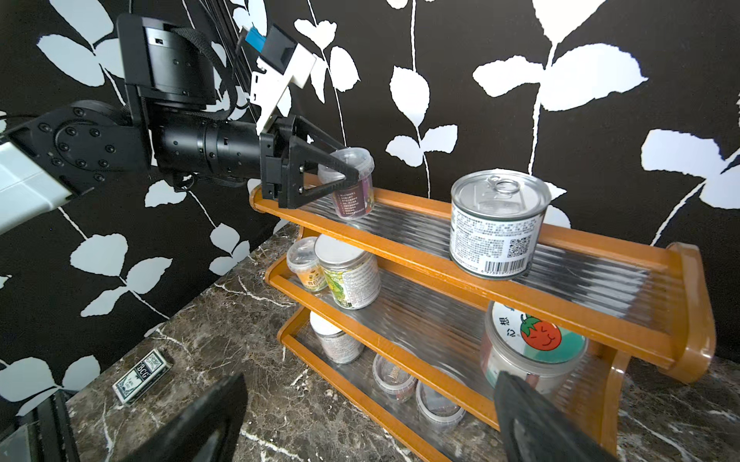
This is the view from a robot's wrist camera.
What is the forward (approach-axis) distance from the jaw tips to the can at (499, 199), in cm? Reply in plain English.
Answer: In the pointing direction, the distance still to close between the jaws and the can at (499, 199) is 14 centimetres.
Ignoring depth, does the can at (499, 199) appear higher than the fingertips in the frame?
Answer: Yes.
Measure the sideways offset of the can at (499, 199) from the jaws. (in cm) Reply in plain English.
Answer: The arm's lateral step to align the jaws with the can at (499, 199) is 11 centimetres right.
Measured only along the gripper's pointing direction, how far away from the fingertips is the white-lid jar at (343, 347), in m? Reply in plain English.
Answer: Measured along the approach axis, the fingertips are short of the white-lid jar at (343, 347) by 0.26 metres.
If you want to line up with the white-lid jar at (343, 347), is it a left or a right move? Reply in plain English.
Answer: Aligning the TCP with the white-lid jar at (343, 347) requires a shift to the left.
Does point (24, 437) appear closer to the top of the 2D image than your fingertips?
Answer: No.
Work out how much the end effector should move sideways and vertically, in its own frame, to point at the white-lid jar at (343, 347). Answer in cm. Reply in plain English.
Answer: Aligning the claw with the white-lid jar at (343, 347) in the gripper's own frame takes 4 centimetres left and 27 centimetres down.
